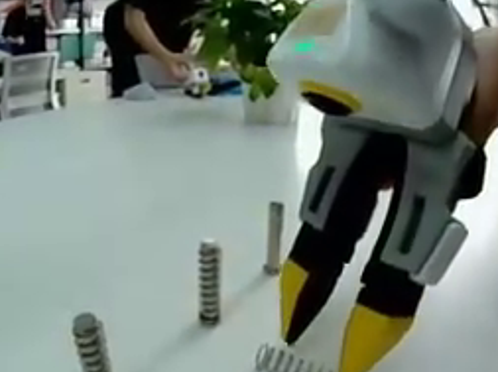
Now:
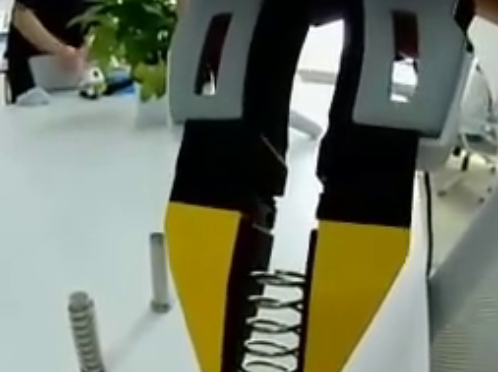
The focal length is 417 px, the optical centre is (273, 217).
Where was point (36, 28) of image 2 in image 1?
[143, 27]
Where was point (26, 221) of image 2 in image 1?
[143, 195]
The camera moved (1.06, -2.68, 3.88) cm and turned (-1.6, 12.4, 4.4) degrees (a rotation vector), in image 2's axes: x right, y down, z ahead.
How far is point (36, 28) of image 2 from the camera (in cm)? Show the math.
Same point in image 1: (143, 27)
Lens distortion: too large to triangulate
Estimated depth ≈ 113.9 cm
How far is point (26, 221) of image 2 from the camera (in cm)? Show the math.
Same point in image 1: (143, 195)
Lens distortion: too large to triangulate
Estimated depth ≈ 39.3 cm
